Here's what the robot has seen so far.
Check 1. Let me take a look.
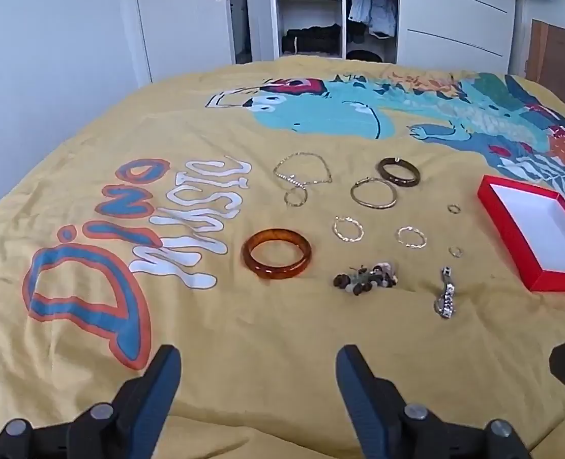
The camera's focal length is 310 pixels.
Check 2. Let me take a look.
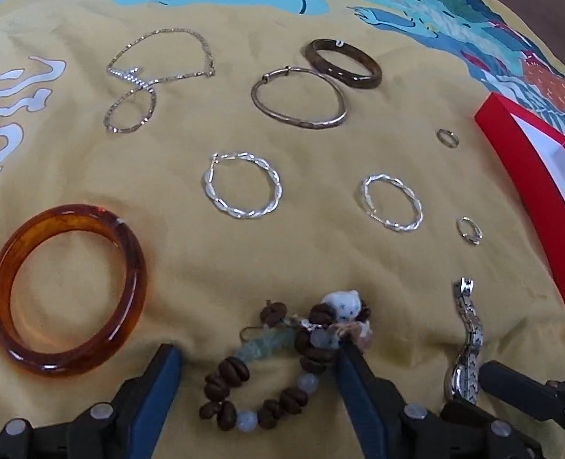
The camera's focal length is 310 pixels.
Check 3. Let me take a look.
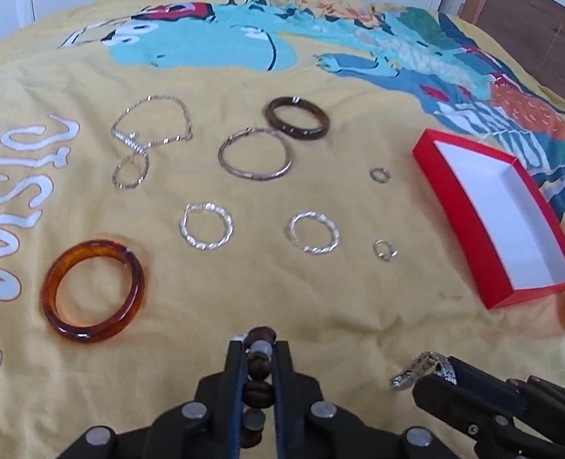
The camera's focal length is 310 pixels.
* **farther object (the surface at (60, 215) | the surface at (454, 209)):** The surface at (454, 209).
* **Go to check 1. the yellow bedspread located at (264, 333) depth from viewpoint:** 26.4 cm.
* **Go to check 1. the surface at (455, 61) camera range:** 139.0 cm.
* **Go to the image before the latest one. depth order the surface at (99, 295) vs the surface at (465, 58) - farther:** The surface at (465, 58).
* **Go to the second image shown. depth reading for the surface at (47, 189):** 12.4 cm.
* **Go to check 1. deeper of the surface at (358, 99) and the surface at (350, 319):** The surface at (358, 99).
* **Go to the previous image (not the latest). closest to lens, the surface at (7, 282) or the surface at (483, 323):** The surface at (7, 282).
